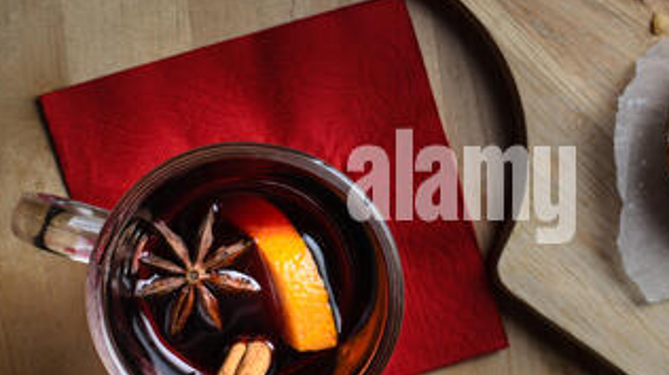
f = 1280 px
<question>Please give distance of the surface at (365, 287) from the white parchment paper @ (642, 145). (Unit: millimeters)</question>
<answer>About 106 mm.</answer>
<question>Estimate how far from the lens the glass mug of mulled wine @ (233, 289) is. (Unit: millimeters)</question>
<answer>About 376 mm.</answer>
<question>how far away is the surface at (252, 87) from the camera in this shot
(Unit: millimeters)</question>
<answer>About 418 mm.</answer>
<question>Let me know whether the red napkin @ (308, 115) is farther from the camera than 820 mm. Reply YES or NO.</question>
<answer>NO.</answer>
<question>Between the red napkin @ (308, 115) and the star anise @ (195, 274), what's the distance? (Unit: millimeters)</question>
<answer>About 75 mm.</answer>
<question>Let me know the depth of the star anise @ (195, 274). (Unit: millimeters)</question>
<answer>About 369 mm.</answer>
